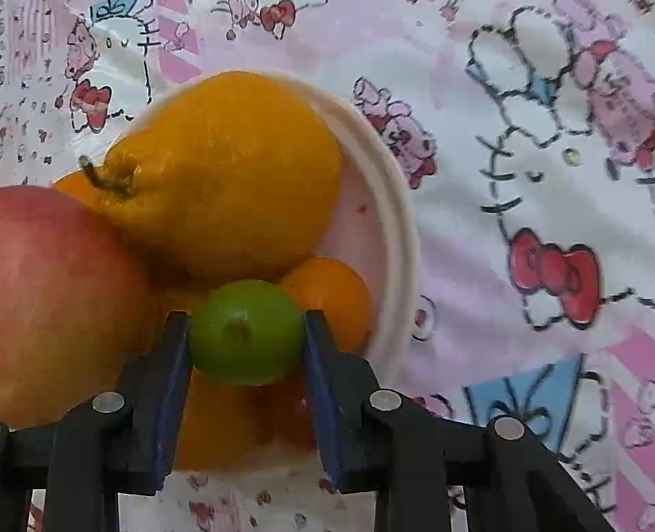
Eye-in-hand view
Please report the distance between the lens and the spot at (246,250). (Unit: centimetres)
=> I'd say 13.7 cm.
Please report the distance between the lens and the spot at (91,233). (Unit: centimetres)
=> I'd say 10.5 cm.
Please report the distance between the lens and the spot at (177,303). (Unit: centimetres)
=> I'd say 13.9 cm.
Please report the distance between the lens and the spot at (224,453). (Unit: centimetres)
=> I'd say 15.0 cm.
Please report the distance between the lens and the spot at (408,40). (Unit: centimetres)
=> I'd say 17.2 cm.
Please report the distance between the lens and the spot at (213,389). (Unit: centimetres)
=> I'd say 13.9 cm.
